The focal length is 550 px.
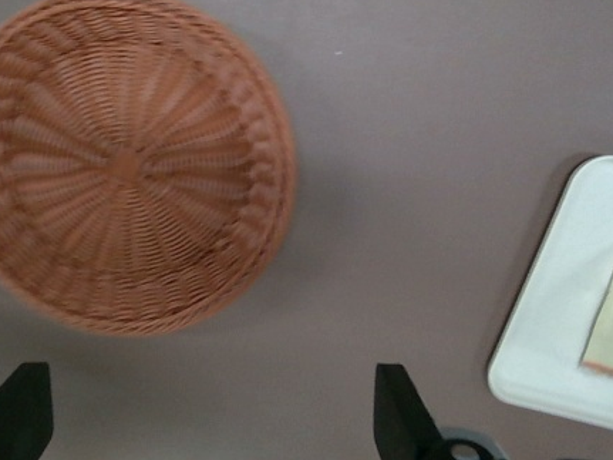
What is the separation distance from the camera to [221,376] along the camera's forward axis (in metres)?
0.567

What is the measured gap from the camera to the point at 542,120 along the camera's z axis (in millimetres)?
518

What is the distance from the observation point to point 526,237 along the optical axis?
0.551 metres

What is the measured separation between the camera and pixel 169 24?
0.423 m

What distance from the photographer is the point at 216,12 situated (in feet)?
1.514

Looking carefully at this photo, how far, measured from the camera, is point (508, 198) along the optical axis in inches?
21.16

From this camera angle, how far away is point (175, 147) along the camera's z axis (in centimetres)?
48.0

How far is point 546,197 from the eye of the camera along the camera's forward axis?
1.774ft

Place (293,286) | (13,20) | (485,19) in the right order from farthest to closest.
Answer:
(293,286) → (485,19) → (13,20)

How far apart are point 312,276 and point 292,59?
0.678 feet

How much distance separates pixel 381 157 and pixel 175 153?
18.8 cm

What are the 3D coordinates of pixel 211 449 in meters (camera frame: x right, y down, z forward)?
(-0.102, 0.231, 0.591)

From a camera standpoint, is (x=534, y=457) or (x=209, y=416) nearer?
(x=209, y=416)

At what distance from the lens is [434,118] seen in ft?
1.667

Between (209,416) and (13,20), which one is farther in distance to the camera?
(209,416)

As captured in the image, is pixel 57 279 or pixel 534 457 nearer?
pixel 57 279

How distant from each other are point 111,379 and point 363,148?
34.2 cm

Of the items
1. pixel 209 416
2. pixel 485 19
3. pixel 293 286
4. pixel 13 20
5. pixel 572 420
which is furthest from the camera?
pixel 572 420

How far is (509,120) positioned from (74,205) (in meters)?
0.406

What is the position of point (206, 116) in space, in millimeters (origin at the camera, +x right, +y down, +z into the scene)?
(-88, -100, 475)

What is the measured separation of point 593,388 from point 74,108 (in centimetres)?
58.2

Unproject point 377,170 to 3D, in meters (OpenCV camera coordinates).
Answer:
(0.065, -0.056, 0.517)

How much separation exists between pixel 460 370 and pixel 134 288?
0.338 metres
